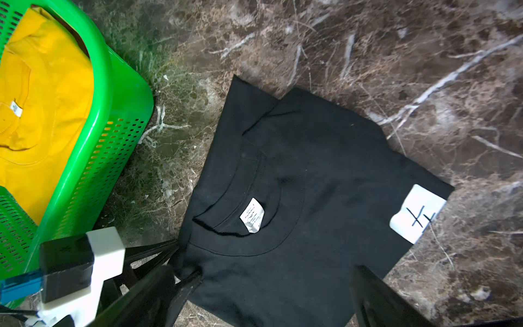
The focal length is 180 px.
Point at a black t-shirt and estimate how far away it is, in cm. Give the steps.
Location: (311, 175)
Edges: (200, 177), (394, 265)
Size in the image = √((394 - 200)² + (265 - 177)²) = 213 px
Physical size ≈ 24.2 cm
Distance from the camera = focal length × physical size / size in the image = 180 × 24.2 / 213 = 20.5 cm
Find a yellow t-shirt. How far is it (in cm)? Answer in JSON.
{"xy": [47, 93], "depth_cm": 23.4}
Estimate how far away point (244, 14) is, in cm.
21.3
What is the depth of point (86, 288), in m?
0.142
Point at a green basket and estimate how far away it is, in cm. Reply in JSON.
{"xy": [108, 93], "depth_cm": 15.9}
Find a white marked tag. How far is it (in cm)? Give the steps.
Location: (416, 218)
Edges: (402, 204), (429, 222)
Size in the image = √((429 - 402)² + (222 - 204)²) = 32 px
Physical size ≈ 3.0 cm
Distance from the camera = focal length × physical size / size in the image = 180 × 3.0 / 32 = 16.9 cm
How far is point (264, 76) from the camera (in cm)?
21.5
